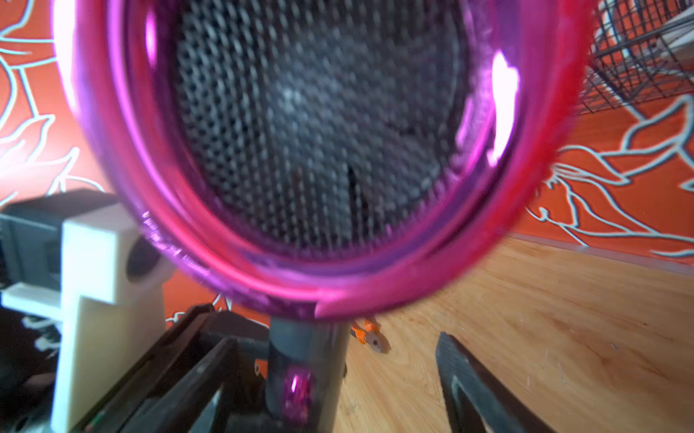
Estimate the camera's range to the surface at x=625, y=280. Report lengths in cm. 33.7 centimetres
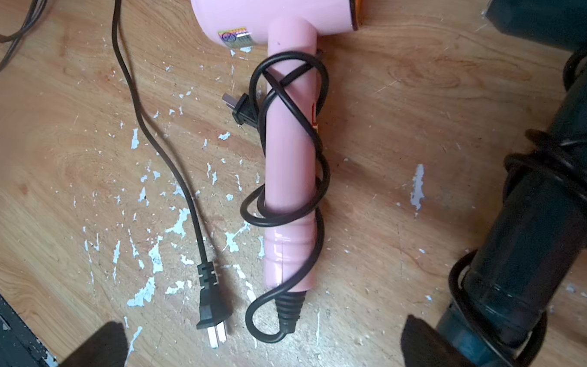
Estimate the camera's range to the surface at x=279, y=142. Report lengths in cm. 18.8 centimetres
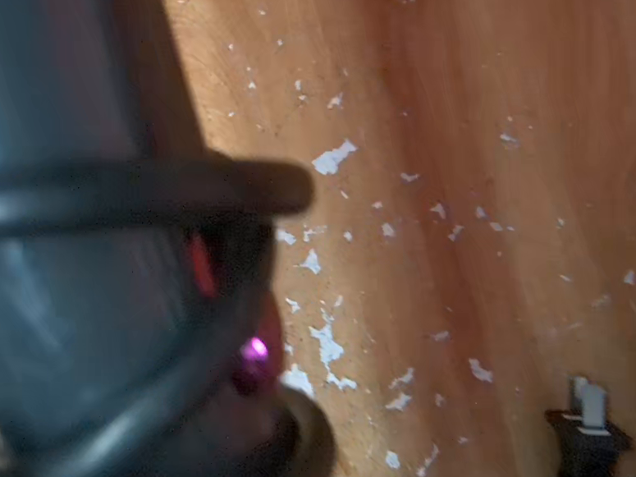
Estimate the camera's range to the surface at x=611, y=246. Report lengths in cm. 27.2 centimetres
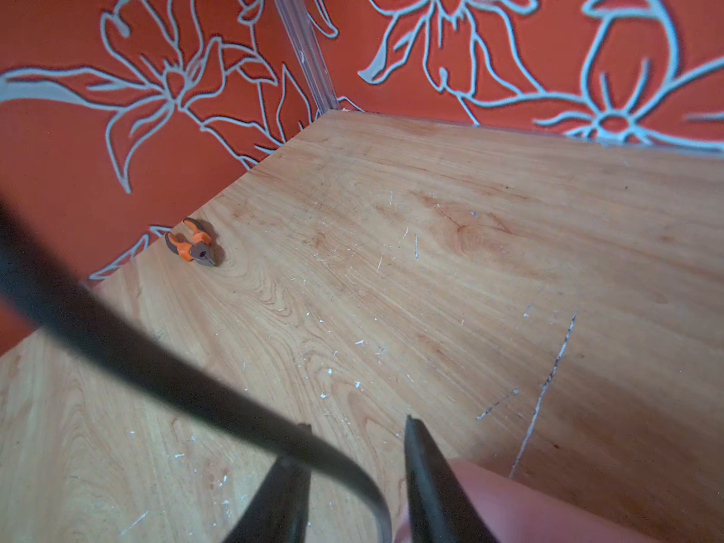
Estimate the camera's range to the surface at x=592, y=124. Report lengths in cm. 36.6 centimetres
